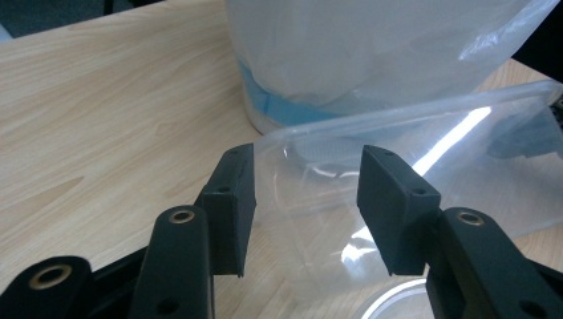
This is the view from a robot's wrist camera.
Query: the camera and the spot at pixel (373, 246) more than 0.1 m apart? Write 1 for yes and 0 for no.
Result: 1
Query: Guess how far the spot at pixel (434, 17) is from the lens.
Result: Around 13.5 cm
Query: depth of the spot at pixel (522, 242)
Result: Around 24.3 cm
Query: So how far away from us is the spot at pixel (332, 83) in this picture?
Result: Around 18.6 cm
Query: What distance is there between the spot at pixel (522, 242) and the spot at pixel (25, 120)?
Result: Around 42.5 cm
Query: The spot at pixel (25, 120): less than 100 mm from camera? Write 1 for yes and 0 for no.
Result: 0
